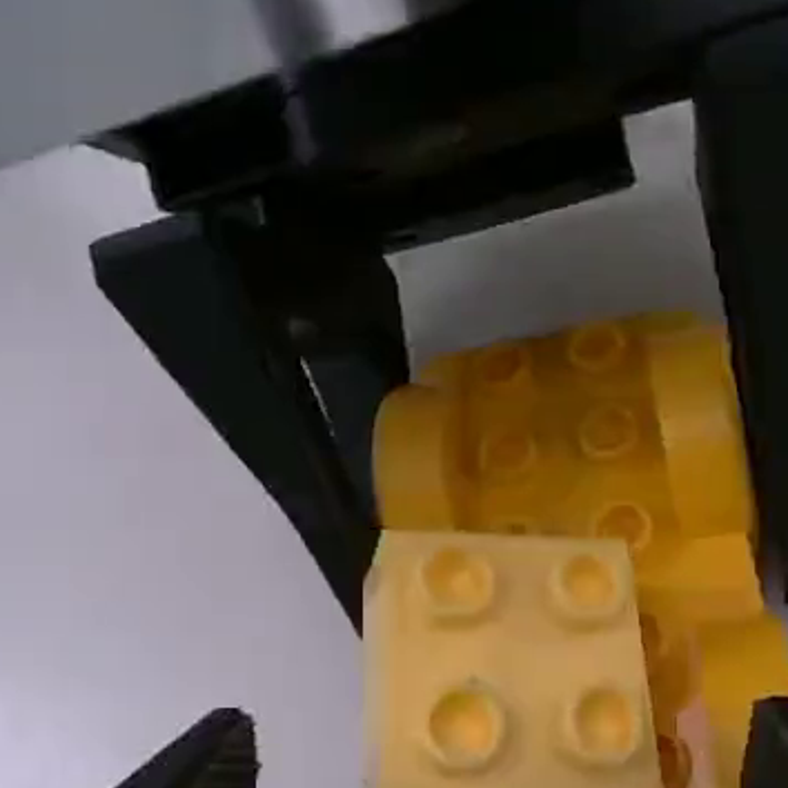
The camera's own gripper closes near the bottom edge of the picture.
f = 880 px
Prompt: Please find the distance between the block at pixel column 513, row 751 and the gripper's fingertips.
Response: 0.002m

